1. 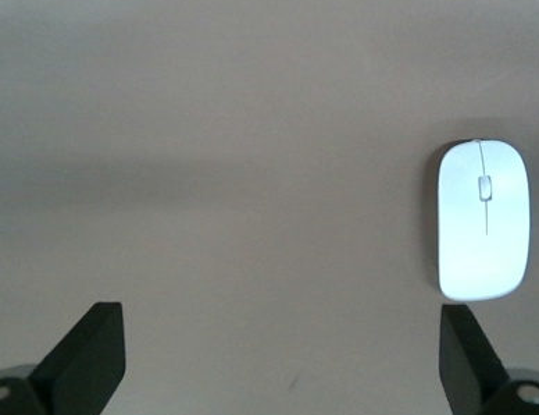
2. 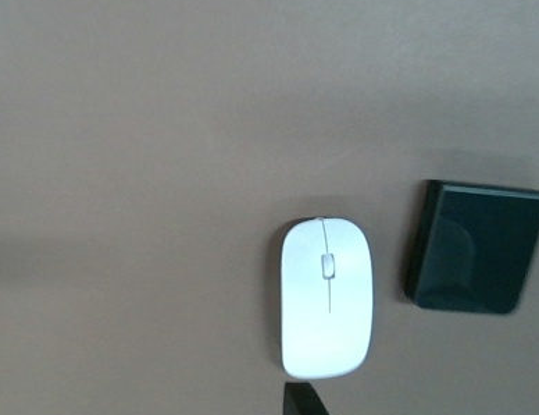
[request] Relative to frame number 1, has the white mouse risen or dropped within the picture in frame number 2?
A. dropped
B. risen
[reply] A
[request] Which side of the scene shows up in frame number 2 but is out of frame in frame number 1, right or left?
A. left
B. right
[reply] B
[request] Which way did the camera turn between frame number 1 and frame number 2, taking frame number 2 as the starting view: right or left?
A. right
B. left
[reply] B
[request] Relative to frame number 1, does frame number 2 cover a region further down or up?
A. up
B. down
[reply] A
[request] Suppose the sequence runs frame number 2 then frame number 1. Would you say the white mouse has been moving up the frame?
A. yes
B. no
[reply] A
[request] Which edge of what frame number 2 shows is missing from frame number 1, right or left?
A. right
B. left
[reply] A
